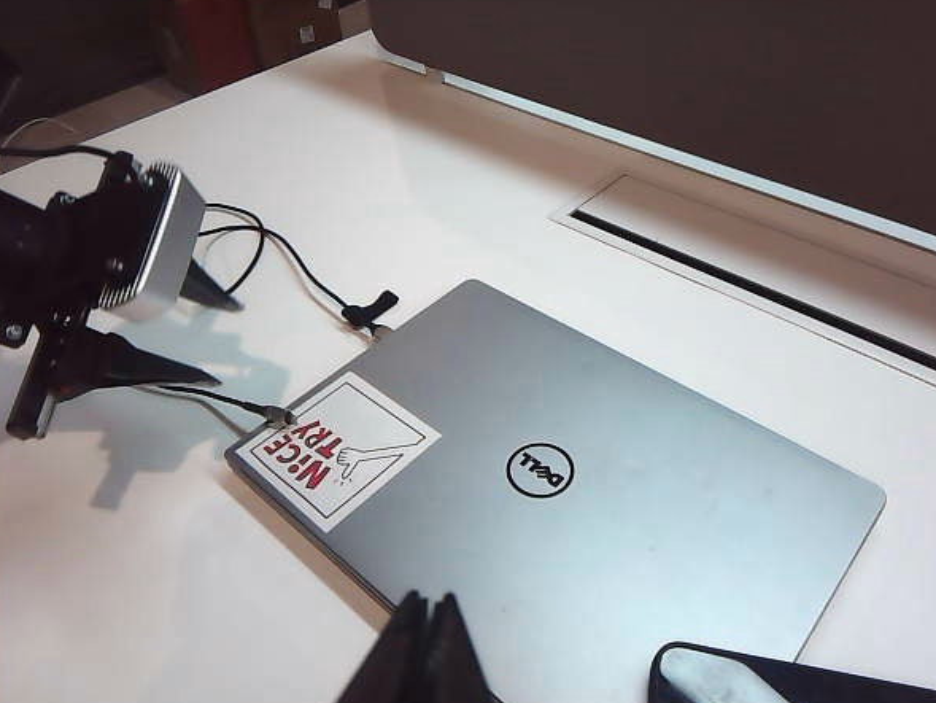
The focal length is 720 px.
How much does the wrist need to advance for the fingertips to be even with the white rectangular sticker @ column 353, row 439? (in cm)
I'd say 28.9 cm.

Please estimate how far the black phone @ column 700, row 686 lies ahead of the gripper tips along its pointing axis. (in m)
Roughly 0.140 m.

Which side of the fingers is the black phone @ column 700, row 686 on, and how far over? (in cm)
Should be 9.6 cm to the right.

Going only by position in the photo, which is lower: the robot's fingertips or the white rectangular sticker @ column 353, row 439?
In the photo, the robot's fingertips appear lower than the white rectangular sticker @ column 353, row 439.

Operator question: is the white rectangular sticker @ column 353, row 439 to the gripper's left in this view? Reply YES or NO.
YES

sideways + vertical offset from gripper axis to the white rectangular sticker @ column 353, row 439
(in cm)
You'd move 9.0 cm to the left and 20.6 cm down.

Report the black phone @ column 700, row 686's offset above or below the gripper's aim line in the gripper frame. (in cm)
The up/down offset of the black phone @ column 700, row 686 from the tool axis, in the gripper's own frame, is 22.5 cm down.

